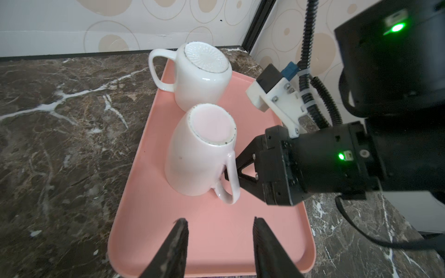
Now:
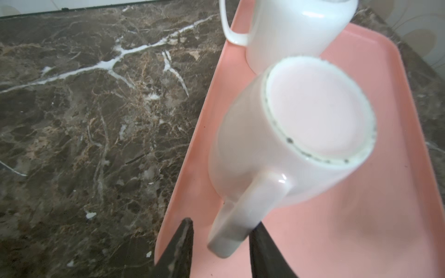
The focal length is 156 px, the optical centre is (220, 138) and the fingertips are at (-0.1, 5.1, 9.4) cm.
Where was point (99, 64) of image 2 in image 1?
[40, 107]
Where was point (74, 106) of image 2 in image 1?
[12, 144]
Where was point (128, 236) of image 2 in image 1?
[76, 242]
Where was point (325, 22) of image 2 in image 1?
[217, 82]
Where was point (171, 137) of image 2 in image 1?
[113, 160]
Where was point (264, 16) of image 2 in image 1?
[178, 77]
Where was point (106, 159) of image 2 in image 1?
[51, 185]
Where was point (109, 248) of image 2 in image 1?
[56, 256]
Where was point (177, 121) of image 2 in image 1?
[118, 148]
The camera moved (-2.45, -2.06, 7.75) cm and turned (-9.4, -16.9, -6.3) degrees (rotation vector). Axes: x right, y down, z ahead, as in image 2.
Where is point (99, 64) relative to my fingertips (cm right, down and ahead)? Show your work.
Match in image 1: (40, 107)
Lens distortion: small
Without the rotation = (40, 107) rotated by (9.4, 16.9, 6.3) degrees = (121, 76)
Parallax in x = 121 - 99 = 22 px
Pixels from centre = 121 - 220 = -99 px
Depth = (focal length × move right - pixels from centre × move ahead) / parallax = (156 × (-2.45) - (-99) × 7.75) / 22 = (-382.2 - (-767.25)) / 22 = 385.05 / 22 = 17.5 cm
Right of the camera ≈ -13.6 cm
Down from the camera ≈ -7.8 cm
From the fingertips = (right, down, depth) - fingertips = (-13.6, -7.8, 17.5) - (-0.1, 5.1, 9.4) = (-13.5, -12.9, 8.1) cm
Would closing now pinch that exact spot? no
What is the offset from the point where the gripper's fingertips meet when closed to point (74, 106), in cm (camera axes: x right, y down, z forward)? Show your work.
Match in image 1: (12, 144)
Lens distortion: small
Without the rotation = (12, 144) rotated by (9.4, 16.9, 6.3) degrees = (105, 105)
Parallax in x = 105 - 74 = 31 px
Pixels from centre = 105 - 220 = -115 px
Depth = (focal length × move right - pixels from centre × move ahead) / parallax = (156 × (-2.45) - (-115) × 7.75) / 31 = (-382.2 - (-891.25)) / 31 = 509.05 / 31 = 16.4 cm
Right of the camera ≈ -15.5 cm
Down from the camera ≈ -3.2 cm
From the fingertips = (right, down, depth) - fingertips = (-15.5, -3.2, 16.4) - (-0.1, 5.1, 9.4) = (-15.4, -8.3, 7.0) cm
Would closing now pinch that exact spot? no
